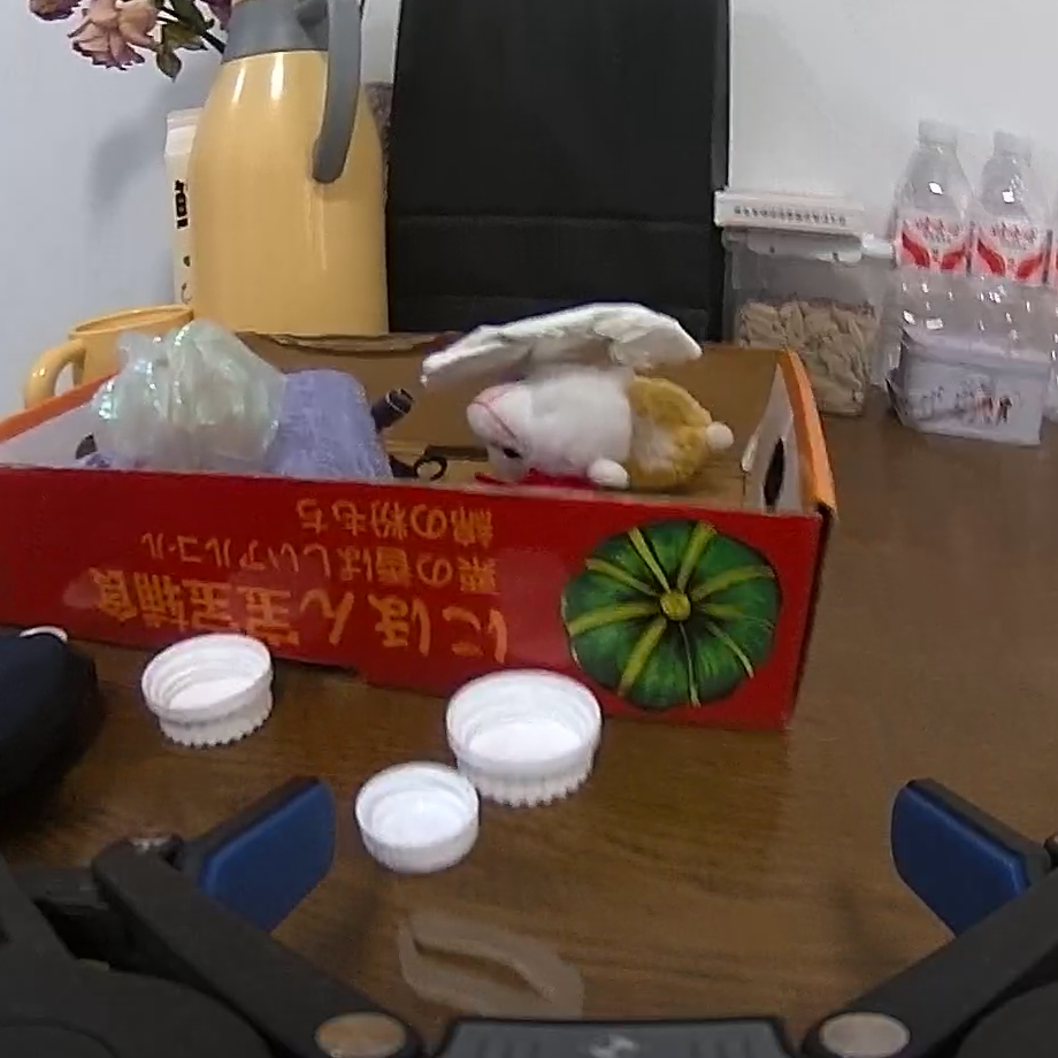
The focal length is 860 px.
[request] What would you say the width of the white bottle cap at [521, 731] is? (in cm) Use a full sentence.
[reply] The white bottle cap at [521, 731] is approximately 3.9 cm in width.
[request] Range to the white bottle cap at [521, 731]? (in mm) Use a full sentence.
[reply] The camera sees the white bottle cap at [521, 731] at a depth of 219 mm.
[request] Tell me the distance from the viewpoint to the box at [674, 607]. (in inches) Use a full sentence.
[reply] The box at [674, 607] has a depth from the camera of 9.0 in.
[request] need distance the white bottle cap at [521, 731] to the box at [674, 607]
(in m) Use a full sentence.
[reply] The straight-line distance between the white bottle cap at [521, 731] and the box at [674, 607] is 0.052 m.
